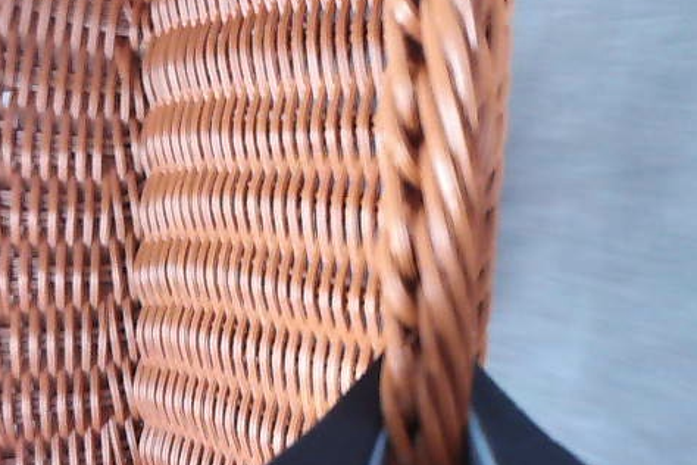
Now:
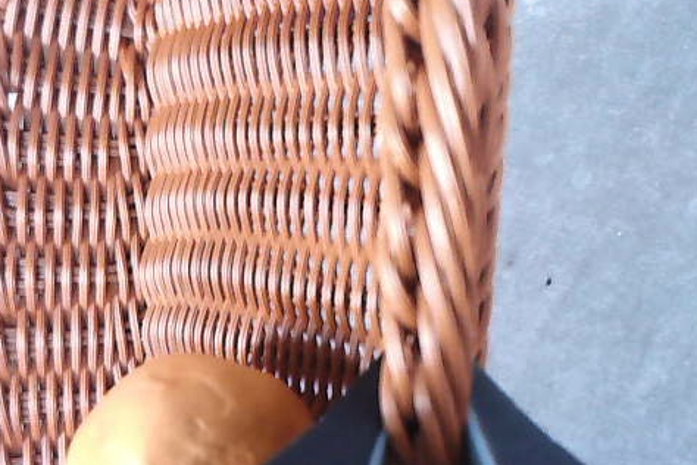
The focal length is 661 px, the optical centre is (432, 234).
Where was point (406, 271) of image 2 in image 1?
moved
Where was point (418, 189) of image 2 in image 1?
moved
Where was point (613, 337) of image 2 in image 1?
[602, 179]
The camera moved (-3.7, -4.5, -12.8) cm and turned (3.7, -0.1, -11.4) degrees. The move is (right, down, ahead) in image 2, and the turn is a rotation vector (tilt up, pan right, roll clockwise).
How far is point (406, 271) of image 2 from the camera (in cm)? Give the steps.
Match in image 1: it moved, so can't triangulate
Depth ≈ 9.3 cm
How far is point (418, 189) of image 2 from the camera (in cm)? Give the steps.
Match in image 1: it moved, so can't triangulate
Depth ≈ 9.4 cm
